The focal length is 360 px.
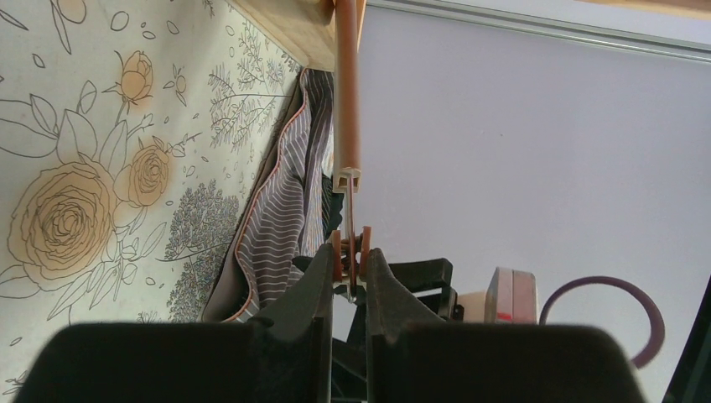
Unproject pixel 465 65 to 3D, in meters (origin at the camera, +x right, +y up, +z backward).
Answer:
(0.260, 0.330, -0.858)

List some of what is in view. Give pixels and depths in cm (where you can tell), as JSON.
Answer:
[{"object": "underwear", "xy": [277, 227], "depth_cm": 31.5}, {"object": "clip", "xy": [367, 239], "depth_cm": 14.1}, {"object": "hanger", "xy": [349, 102]}]

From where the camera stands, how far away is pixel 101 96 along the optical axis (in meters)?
0.12

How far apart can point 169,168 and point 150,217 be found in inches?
0.95

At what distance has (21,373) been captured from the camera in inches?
4.27

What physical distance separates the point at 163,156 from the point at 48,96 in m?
0.06

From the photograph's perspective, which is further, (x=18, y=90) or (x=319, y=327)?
(x=18, y=90)

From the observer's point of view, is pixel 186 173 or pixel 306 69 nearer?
pixel 186 173

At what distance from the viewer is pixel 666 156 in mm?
850

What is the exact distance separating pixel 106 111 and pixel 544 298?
1.00 meters

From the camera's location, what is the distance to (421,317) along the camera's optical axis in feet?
0.25

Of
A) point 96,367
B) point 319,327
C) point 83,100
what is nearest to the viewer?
point 96,367

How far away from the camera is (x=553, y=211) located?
0.88 metres

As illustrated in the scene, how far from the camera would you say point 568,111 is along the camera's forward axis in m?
0.86

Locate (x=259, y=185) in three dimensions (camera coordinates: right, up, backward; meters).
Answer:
(-0.082, 0.015, -0.302)

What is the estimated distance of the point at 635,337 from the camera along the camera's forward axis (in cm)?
90.1

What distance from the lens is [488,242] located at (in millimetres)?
901

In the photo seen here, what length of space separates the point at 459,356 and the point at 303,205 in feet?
1.07
